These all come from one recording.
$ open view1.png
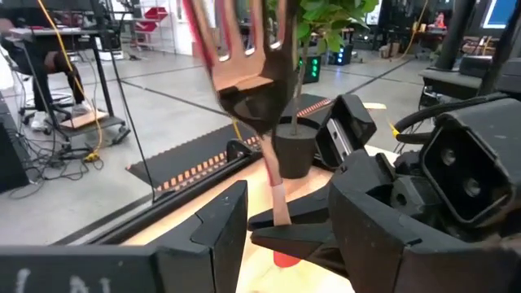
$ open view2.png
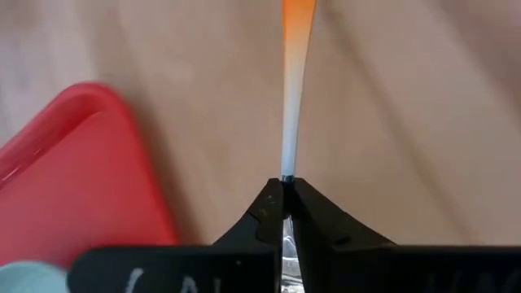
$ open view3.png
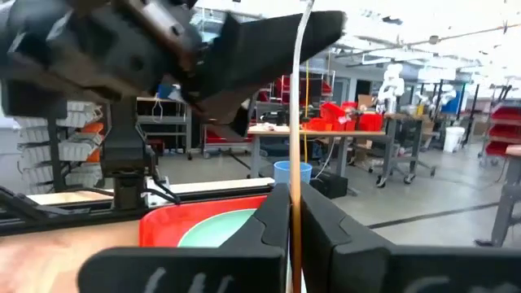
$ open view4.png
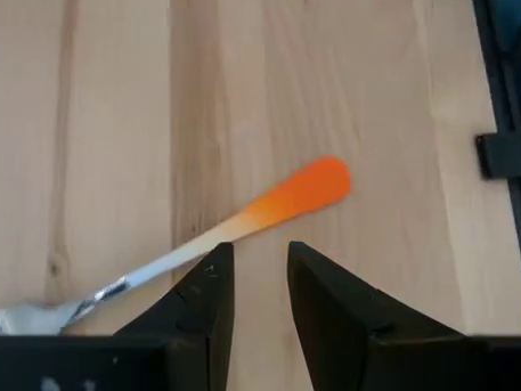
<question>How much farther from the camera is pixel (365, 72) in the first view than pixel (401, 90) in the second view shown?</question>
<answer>17.5ft</answer>
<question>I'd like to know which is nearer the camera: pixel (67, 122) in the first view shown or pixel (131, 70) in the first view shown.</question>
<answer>Pixel (67, 122) in the first view shown</answer>
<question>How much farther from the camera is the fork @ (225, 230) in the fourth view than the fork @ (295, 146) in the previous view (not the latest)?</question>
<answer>0.2ft</answer>
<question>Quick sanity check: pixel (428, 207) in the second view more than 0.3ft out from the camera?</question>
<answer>Yes</answer>
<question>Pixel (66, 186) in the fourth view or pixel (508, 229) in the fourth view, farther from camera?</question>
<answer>Pixel (508, 229) in the fourth view</answer>
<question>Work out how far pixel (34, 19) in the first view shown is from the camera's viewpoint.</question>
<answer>Approximately 7.3ft</answer>
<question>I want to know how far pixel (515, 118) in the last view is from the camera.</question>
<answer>Approximately 0.8ft</answer>
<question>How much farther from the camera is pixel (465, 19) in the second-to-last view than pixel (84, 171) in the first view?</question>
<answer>6.7ft</answer>
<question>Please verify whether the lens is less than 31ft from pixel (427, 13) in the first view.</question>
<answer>Yes</answer>
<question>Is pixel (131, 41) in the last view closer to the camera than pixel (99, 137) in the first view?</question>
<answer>Yes</answer>
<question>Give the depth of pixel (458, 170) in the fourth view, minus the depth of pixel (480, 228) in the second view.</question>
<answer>0.3ft</answer>
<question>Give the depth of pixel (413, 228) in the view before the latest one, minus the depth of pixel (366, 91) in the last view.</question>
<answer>6.9ft</answer>
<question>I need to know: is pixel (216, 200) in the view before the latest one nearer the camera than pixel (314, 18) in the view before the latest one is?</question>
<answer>No</answer>
